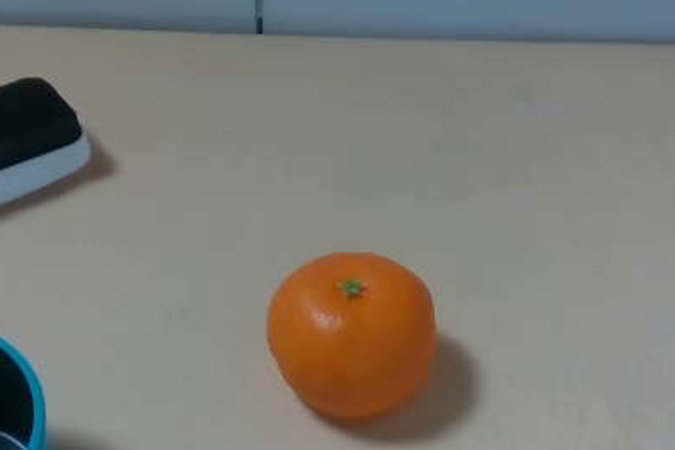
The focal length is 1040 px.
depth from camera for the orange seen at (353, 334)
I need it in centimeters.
43.3
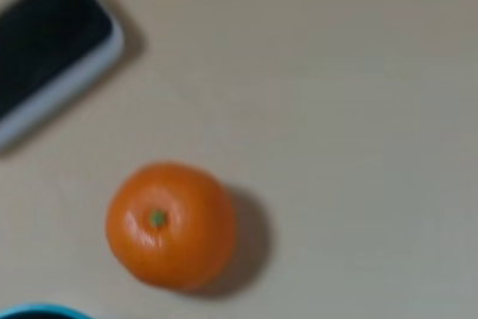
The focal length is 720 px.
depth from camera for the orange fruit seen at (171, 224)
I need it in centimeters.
40.4
